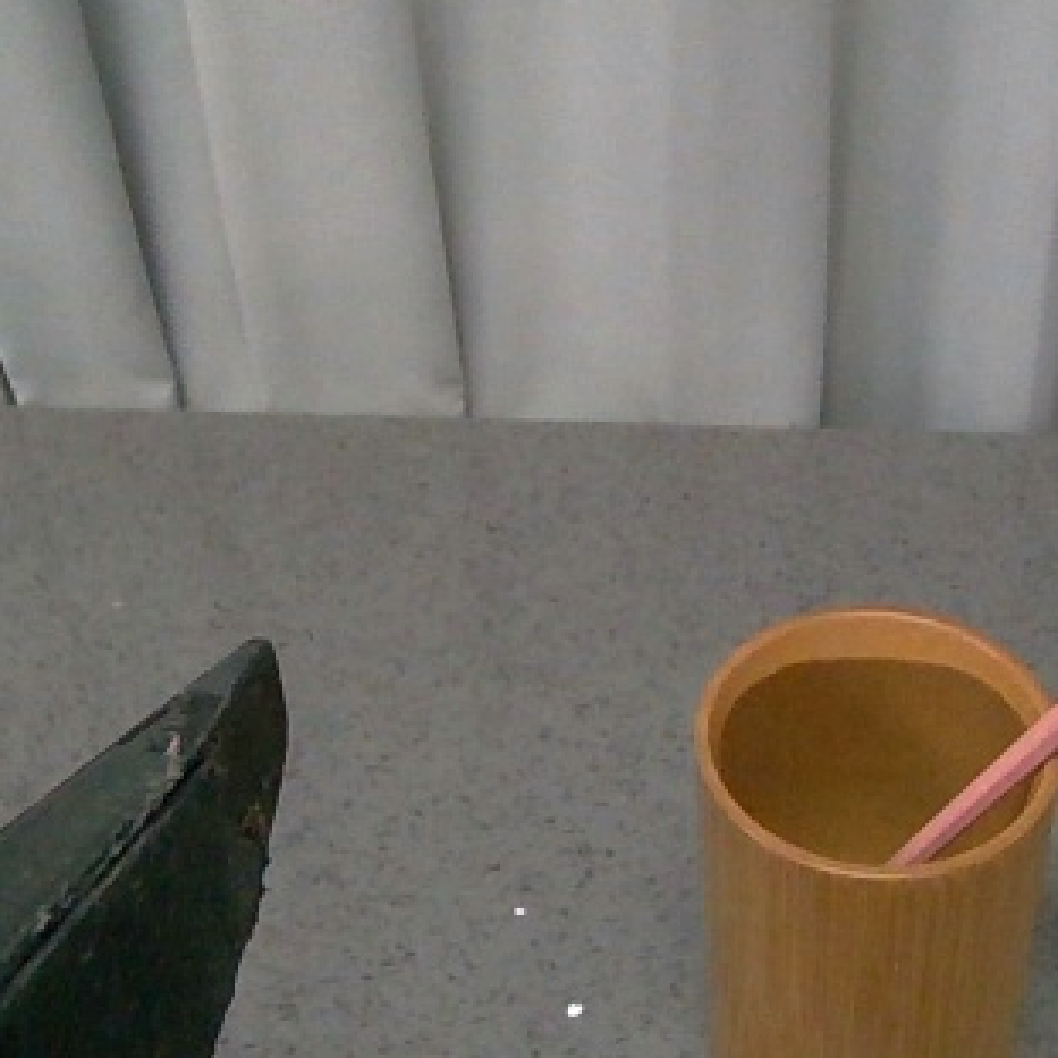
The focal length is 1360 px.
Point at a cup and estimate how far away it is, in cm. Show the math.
Location: (865, 978)
Opposite edges: (709, 891), (1039, 891)
Size in the image = 1039 − 709 = 330 px
True size ≈ 7.2 cm
Depth = focal length × true size / size in the image = 1360 × 7.2 / 330 = 29.7 cm
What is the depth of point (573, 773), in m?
0.458
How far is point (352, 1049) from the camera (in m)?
0.372
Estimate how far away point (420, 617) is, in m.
0.527
